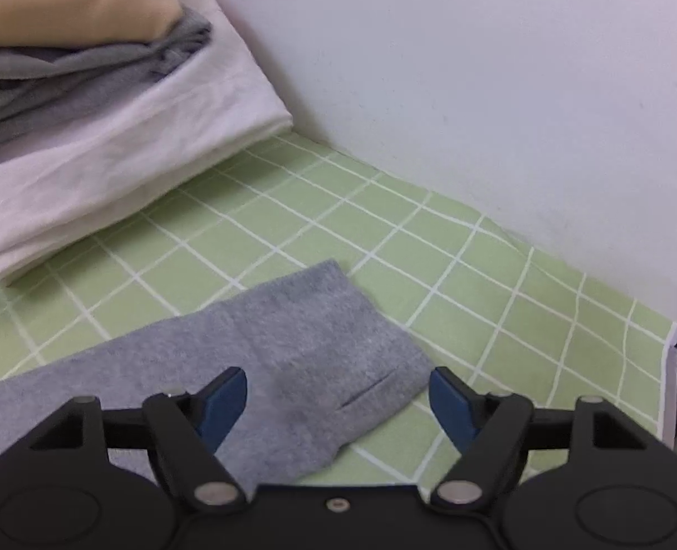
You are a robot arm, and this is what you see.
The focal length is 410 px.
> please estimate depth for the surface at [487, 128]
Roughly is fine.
Maybe 27 centimeters.
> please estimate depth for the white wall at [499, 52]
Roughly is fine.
Maybe 23 centimeters.
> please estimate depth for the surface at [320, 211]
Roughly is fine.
Maybe 29 centimeters.
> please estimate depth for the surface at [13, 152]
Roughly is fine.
Maybe 18 centimeters.
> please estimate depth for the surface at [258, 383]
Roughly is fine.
Maybe 18 centimeters.
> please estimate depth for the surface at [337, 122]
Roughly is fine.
Maybe 34 centimeters.
